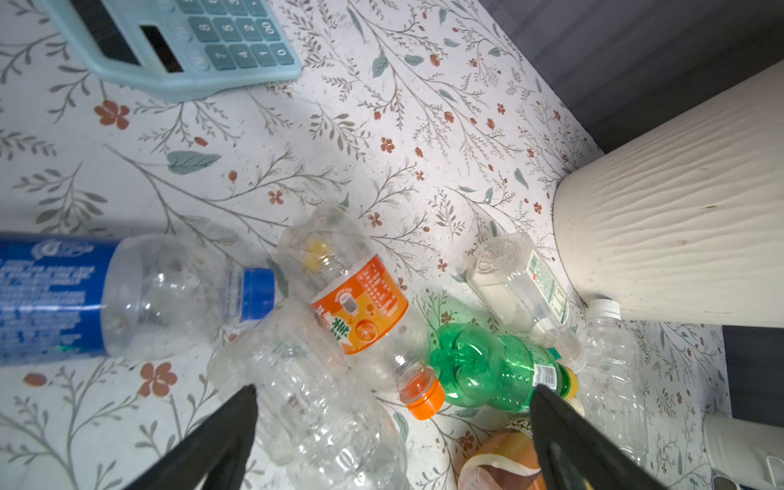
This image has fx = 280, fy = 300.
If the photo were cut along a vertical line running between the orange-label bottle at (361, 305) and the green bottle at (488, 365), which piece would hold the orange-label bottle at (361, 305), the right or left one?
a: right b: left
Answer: b: left
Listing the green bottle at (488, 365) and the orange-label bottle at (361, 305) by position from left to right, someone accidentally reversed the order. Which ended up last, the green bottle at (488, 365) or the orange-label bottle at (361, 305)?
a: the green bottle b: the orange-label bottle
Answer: b: the orange-label bottle
